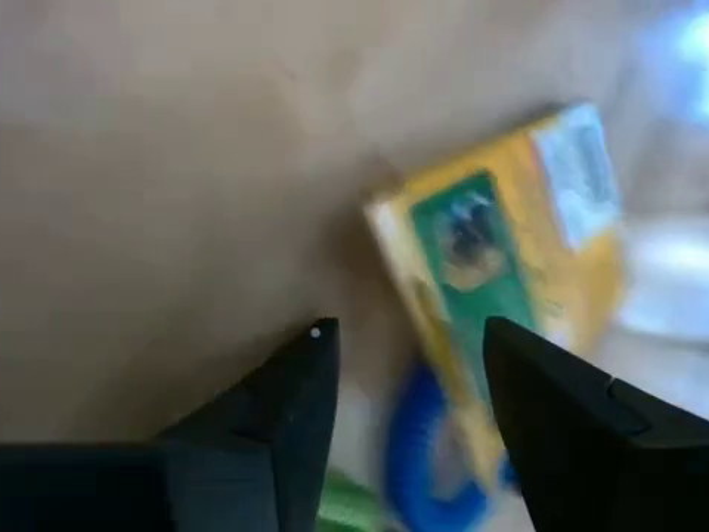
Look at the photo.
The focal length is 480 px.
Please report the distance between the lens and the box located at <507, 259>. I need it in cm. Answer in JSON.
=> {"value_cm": 12.5}
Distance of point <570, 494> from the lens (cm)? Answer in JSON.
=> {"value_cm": 7.2}
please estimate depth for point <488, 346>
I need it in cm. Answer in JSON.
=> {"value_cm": 10.8}
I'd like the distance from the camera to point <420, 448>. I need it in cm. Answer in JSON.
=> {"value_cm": 12.6}
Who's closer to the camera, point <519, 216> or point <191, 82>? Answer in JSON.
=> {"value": "point <191, 82>"}
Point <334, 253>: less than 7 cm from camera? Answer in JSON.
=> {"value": false}
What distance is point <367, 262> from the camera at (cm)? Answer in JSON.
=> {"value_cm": 11.9}
